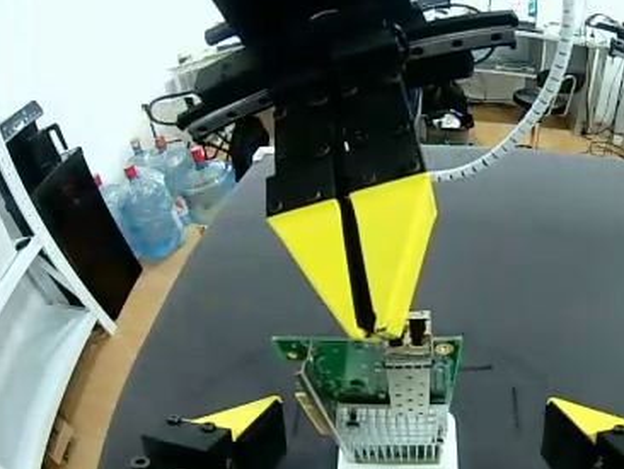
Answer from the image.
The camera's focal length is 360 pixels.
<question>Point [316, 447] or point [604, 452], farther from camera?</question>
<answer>point [316, 447]</answer>
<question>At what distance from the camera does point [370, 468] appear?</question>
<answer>19.0 cm</answer>
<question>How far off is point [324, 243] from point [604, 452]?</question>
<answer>9.3 cm</answer>
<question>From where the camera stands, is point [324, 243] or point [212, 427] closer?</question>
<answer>point [212, 427]</answer>
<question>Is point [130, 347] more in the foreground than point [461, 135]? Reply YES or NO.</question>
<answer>YES</answer>
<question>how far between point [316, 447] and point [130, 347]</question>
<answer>141.3 cm</answer>
